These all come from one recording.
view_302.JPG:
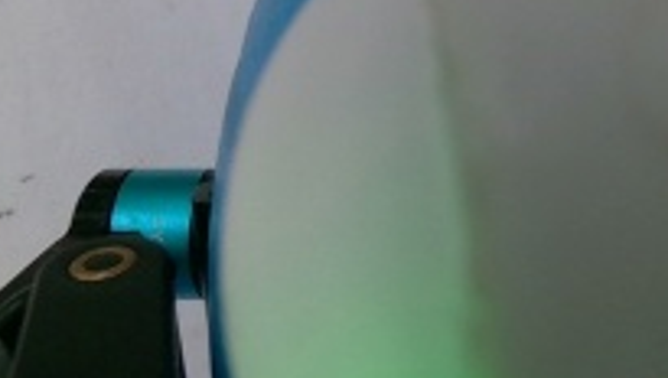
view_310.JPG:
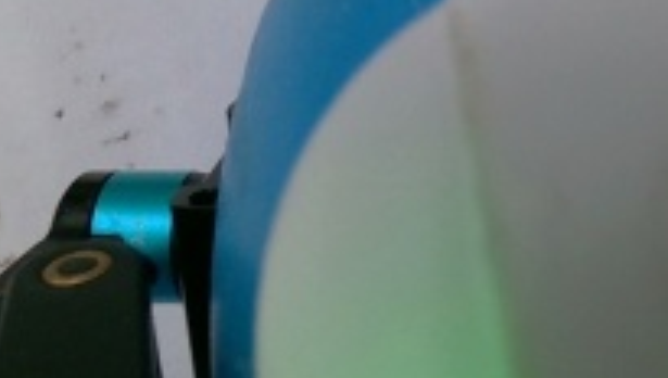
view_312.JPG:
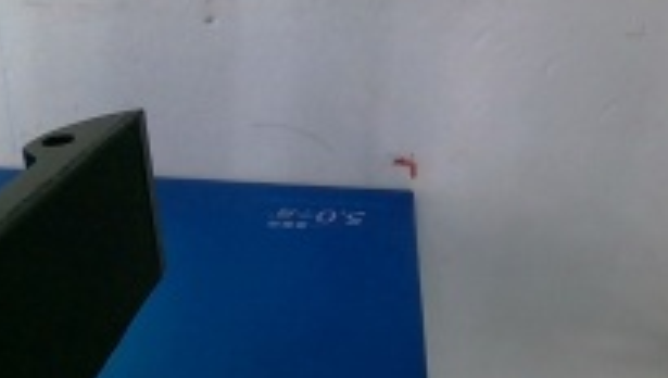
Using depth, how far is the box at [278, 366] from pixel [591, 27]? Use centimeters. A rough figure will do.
Straight line: 17 cm.
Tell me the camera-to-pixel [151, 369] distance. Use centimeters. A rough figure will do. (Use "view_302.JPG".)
Somewhere near 7 cm.
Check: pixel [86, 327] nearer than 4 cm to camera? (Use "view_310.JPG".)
no
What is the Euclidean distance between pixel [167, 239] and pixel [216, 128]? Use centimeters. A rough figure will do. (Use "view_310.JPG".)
Somewhere around 13 cm.
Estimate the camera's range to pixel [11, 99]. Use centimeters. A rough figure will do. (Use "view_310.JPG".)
I'd say 23 cm.
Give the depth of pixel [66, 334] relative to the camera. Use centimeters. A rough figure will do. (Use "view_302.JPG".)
Depth: 7 cm.
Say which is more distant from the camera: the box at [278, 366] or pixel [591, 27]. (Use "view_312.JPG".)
Pixel [591, 27] sits farther back.
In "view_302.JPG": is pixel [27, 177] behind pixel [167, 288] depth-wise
yes
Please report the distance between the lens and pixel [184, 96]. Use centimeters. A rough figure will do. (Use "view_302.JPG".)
25 cm, roughly.
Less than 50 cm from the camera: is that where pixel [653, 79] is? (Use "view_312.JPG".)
yes
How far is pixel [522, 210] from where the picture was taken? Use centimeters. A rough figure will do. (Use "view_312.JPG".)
Looks like 28 cm.
